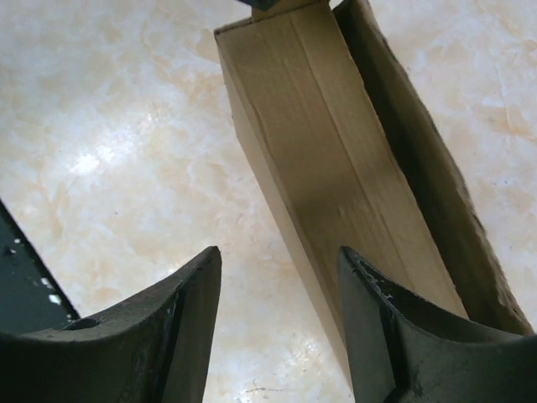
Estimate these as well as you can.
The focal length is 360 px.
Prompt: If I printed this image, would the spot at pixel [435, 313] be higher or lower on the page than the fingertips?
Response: lower

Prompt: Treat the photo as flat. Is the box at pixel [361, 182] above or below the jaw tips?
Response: above

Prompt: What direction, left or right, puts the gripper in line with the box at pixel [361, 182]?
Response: right

